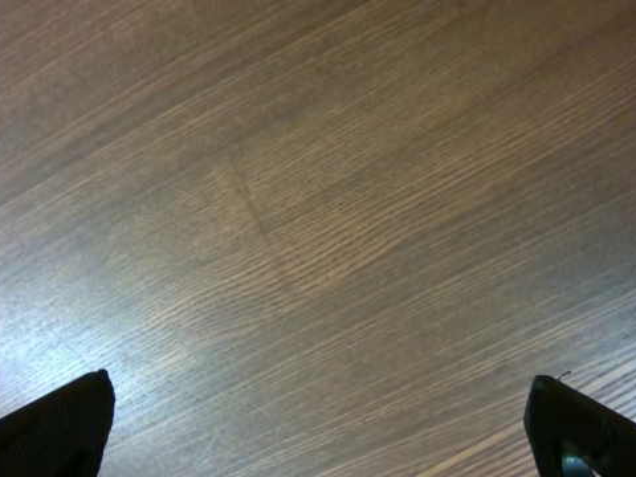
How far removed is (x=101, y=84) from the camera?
28.1 cm

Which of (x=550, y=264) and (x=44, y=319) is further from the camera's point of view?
(x=44, y=319)

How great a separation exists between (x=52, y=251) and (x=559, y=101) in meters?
0.33

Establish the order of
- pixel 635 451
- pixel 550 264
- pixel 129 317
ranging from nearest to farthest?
1. pixel 635 451
2. pixel 550 264
3. pixel 129 317

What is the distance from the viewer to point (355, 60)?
0.27 meters

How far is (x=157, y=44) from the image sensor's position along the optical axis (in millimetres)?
279

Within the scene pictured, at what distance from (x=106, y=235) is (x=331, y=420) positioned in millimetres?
181

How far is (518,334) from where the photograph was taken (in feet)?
0.81

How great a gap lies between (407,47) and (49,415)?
26.0 cm

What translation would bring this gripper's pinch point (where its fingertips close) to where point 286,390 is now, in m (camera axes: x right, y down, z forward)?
(-0.019, 0.056, 0.161)

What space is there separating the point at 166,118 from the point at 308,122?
0.301 ft

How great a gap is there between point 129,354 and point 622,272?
0.972ft

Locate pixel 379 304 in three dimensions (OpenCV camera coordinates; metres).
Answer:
(0.036, 0.039, 0.254)

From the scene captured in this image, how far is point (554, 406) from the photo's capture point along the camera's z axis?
8.3cm

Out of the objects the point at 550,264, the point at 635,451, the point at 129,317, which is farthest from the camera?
the point at 129,317

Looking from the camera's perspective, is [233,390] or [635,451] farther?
[233,390]

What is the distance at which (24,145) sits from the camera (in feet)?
0.93

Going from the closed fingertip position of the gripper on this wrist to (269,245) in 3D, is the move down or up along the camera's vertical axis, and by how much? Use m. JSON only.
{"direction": "up", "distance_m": 0.030}

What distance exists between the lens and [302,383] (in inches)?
10.04

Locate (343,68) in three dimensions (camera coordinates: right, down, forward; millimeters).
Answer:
(16, -105, 265)

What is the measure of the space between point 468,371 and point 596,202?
0.12m

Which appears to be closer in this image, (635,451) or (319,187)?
(635,451)

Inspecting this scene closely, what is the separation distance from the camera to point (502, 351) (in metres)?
0.25

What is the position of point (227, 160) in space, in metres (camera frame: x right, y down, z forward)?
(-0.057, -0.048, 0.269)

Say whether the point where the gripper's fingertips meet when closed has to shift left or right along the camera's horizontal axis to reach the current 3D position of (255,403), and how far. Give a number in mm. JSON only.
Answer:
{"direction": "left", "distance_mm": 38}

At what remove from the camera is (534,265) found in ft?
0.81

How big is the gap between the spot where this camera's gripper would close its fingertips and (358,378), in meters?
0.17
